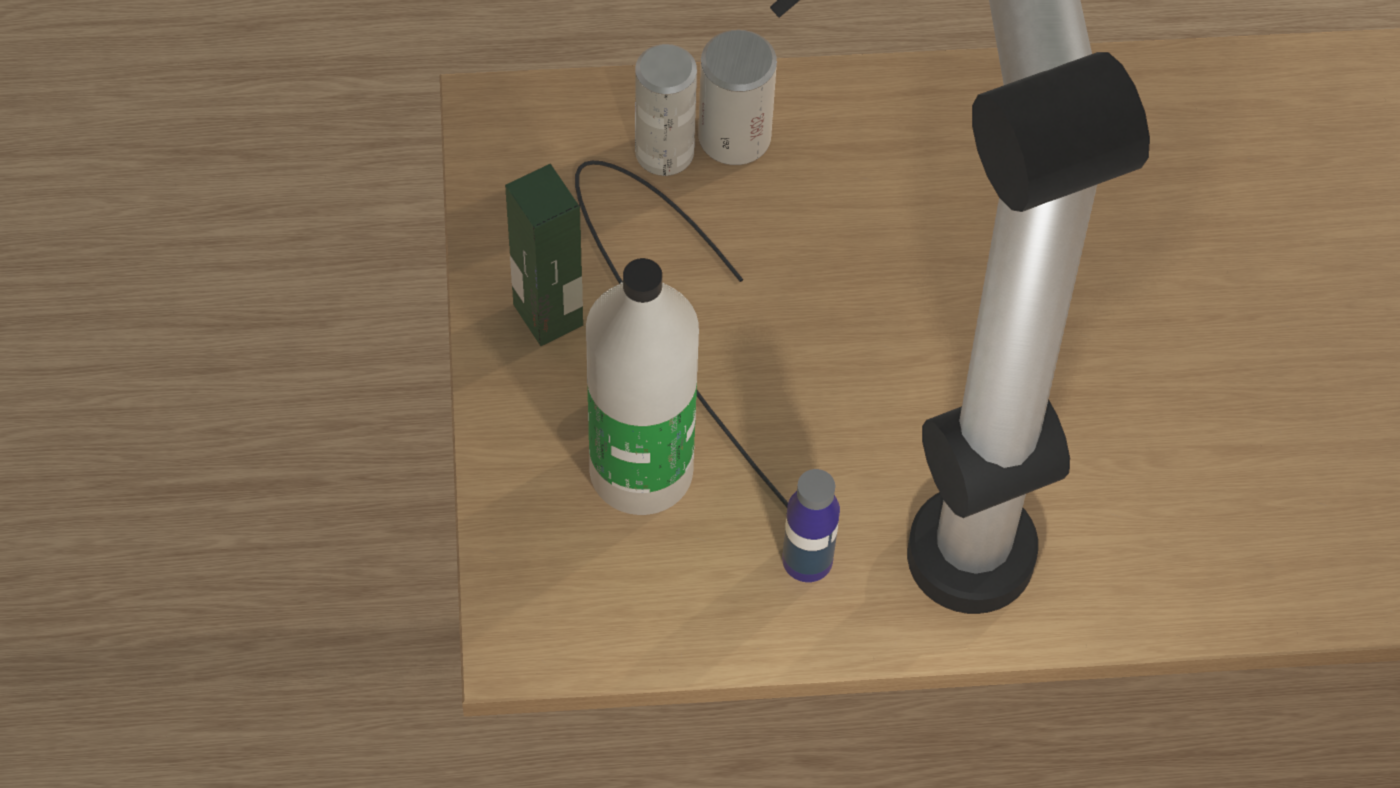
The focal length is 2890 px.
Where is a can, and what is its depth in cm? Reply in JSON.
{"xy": [665, 109], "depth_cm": 250.0}
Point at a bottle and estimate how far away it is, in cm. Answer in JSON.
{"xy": [641, 391], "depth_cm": 224.3}
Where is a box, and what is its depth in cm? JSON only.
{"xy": [545, 254], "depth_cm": 238.2}
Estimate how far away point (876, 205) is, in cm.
258.4
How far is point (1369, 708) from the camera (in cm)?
301.0
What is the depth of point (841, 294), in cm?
253.7
